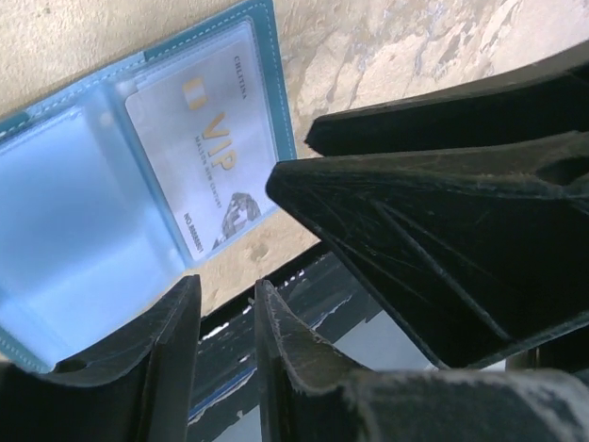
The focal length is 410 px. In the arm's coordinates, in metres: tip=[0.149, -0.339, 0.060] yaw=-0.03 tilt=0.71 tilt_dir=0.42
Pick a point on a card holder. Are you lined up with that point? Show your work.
Card holder: at (40, 225)
Where the gripper would land if lowered vertically: (168, 232)
Offset right in the image ~ -0.048 m
Offset up in the image ~ 0.023 m
Image right, in the arm's axes = (cos(yaw), sin(yaw)) = (cos(-0.03), sin(-0.03)) = (1.000, -0.030)
Image up, in the arm's axes = (-sin(yaw), cos(yaw)) = (0.030, 1.000)
Move = offset right * image right + offset up * image up = -0.048 * (1.000, -0.030) + 0.023 * (0.030, 1.000) = (-0.047, 0.024) m
Target = tip + move = (0.149, -0.339) + (-0.047, 0.024) = (0.102, -0.315) m
Distance to move = sqrt((-0.047)**2 + 0.024**2) = 0.053 m
Lined up (within 0.02 m)? 0.053 >= 0.02, so no
